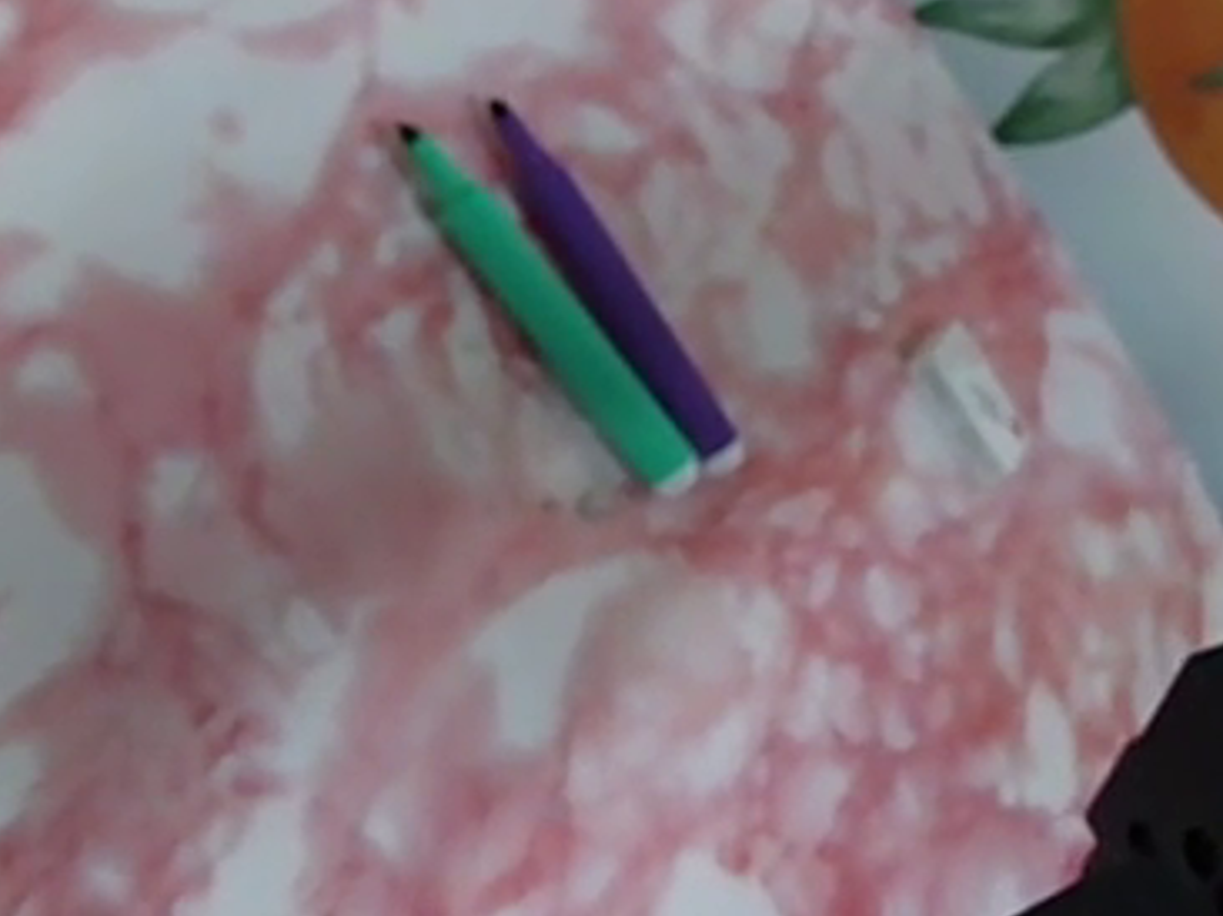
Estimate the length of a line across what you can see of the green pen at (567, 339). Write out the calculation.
Physical size ≈ 12.1 cm
Edges: (403, 129), (683, 487)
Size in pixels = √((683 - 403)² + (487 - 129)²) = 454 px
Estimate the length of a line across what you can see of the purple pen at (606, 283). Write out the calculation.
Physical size ≈ 11.9 cm
Edges: (492, 112), (728, 465)
Size in pixels = √((728 - 492)² + (465 - 112)²) = 425 px
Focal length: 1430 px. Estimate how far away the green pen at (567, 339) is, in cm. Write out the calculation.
Distance from the camera = focal length · physical size / size in pixels = 1430 · 12.1 / 454 = 38.1 cm
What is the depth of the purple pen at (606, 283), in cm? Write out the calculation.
Distance from the camera = focal length · physical size / size in pixels = 1430 · 11.9 / 425 = 40.0 cm
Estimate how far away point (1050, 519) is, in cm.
55.6
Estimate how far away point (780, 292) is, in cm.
47.2
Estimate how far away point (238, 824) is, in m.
0.264
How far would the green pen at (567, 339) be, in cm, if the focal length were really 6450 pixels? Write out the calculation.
Distance from the camera = focal length · physical size / size in pixels = 6450 · 12.1 / 454 = 171.9 cm
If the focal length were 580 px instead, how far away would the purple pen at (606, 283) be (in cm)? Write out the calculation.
Distance from the camera = focal length · physical size / size in pixels = 580 · 11.9 / 425 = 16.2 cm
